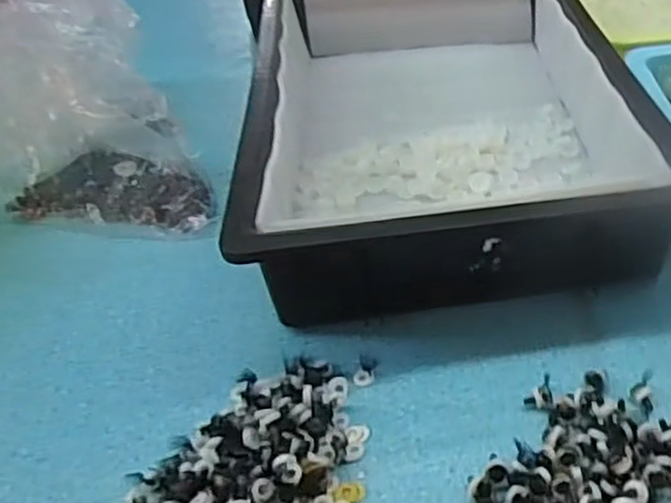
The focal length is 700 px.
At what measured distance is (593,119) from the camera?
2.031 ft

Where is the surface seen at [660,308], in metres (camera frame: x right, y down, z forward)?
(0.226, 0.042, 0.460)

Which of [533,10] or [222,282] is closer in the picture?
[222,282]

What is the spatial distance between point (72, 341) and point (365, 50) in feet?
1.43

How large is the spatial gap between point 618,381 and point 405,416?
5.22 inches

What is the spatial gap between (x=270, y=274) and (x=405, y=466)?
0.15m

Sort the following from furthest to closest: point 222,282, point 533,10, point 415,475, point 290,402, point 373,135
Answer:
point 533,10 → point 373,135 → point 222,282 → point 290,402 → point 415,475

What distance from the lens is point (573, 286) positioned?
0.47 metres

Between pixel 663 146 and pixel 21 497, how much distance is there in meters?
0.45

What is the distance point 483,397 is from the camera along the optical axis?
43.5 centimetres

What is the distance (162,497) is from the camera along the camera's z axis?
41.4 centimetres

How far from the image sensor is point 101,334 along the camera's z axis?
53.1 centimetres

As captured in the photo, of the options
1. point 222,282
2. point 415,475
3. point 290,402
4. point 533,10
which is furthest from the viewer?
point 533,10

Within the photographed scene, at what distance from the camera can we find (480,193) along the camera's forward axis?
1.836ft

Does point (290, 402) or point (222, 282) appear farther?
point (222, 282)

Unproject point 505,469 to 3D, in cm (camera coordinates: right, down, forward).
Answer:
(9.5, 12.0, 38.8)

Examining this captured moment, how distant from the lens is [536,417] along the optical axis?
41.0 cm

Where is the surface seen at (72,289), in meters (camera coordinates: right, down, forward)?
(-0.185, 0.025, 0.577)

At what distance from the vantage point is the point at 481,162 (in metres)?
0.59

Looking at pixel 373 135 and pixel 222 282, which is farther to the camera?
pixel 373 135

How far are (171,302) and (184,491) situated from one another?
0.17 meters

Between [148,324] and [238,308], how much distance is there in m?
0.06

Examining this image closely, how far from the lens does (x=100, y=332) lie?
0.53 m
